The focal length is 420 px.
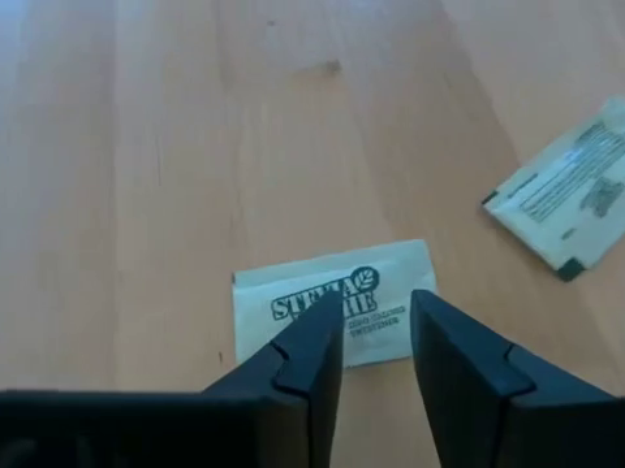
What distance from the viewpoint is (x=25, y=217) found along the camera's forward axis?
17.2cm

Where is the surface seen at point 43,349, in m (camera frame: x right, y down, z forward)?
(-0.091, 0.039, 0.146)

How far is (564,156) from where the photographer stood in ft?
0.433

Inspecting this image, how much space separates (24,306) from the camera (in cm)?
15.5

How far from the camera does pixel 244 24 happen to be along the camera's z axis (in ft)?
0.629

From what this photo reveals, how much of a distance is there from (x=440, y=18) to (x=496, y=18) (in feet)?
0.071

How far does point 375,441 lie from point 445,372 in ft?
0.150

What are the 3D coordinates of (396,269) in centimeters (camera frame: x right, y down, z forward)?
(2.6, 1.1, 13.0)

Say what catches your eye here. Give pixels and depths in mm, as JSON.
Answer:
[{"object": "pale green-and-white Stevia sachet", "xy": [379, 334], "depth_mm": 123}]

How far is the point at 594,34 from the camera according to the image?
0.495ft

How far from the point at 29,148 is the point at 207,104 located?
0.269ft

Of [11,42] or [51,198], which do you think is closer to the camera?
[51,198]

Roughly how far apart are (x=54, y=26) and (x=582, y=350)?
0.271 m

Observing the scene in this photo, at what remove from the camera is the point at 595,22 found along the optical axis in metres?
0.153

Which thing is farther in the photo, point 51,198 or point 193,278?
point 51,198

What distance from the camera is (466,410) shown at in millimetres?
70

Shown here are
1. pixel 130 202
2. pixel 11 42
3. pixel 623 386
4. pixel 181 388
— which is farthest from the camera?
pixel 11 42

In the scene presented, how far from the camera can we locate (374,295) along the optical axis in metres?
0.128
